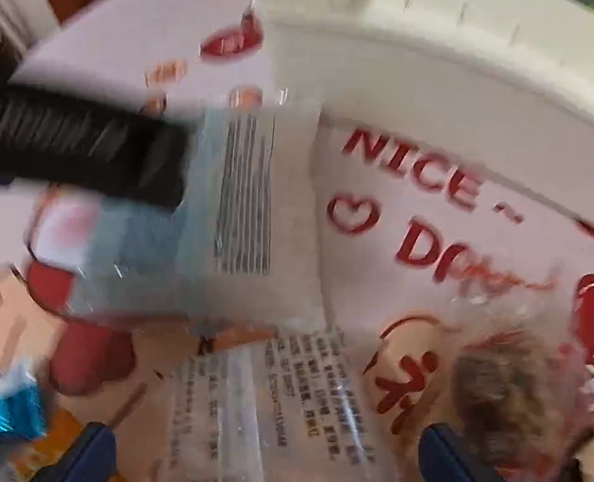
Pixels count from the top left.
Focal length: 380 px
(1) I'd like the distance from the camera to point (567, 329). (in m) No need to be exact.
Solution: Looks like 0.18 meters.
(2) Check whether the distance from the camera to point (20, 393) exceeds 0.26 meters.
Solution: No
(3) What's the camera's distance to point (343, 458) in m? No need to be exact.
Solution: 0.09 meters from the camera.
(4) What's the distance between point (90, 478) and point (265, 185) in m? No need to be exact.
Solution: Straight line: 0.15 meters.
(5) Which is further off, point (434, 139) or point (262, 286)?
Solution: Looks like point (434, 139).
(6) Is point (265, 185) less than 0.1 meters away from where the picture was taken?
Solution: No
